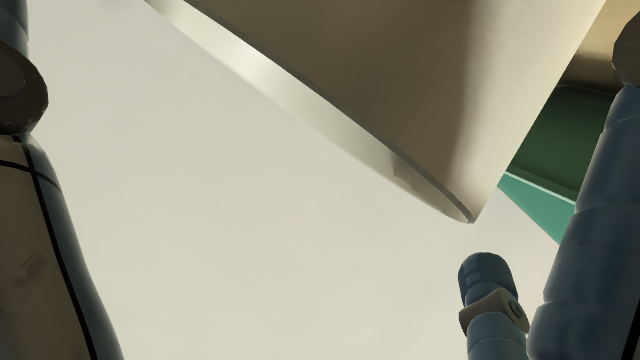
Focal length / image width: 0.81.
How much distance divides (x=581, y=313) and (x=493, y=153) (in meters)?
0.071

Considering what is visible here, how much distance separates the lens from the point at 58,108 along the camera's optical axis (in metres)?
0.241

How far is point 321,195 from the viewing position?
32.5 centimetres

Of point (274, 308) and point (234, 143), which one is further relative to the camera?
point (274, 308)

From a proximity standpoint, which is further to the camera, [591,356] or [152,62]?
[152,62]

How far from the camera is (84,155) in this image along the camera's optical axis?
25.3cm

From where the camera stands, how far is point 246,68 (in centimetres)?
19.8

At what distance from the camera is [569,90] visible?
265 millimetres

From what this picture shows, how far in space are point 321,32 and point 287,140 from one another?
0.211 meters

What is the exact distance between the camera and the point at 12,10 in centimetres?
7.0

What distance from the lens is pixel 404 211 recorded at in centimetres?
36.2

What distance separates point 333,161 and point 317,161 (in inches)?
0.44

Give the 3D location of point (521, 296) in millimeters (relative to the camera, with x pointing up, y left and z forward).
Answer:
(-103, -178, 461)

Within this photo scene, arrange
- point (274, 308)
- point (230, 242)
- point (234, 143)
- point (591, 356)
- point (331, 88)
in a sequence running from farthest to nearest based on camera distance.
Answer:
point (274, 308) > point (230, 242) > point (234, 143) > point (331, 88) > point (591, 356)

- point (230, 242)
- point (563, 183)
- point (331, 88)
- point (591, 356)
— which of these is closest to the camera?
point (591, 356)

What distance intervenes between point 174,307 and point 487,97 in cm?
25.1

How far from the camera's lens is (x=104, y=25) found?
0.238 m

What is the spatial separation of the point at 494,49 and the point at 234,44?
4.54 inches

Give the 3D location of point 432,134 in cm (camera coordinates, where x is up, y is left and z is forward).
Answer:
(0.9, -2.1, 9.9)

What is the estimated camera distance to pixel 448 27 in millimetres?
95

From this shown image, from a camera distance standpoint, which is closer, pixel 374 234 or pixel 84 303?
pixel 84 303

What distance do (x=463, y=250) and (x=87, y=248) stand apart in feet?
0.882

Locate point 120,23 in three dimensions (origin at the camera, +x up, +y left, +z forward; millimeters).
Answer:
(72, 92, 240)
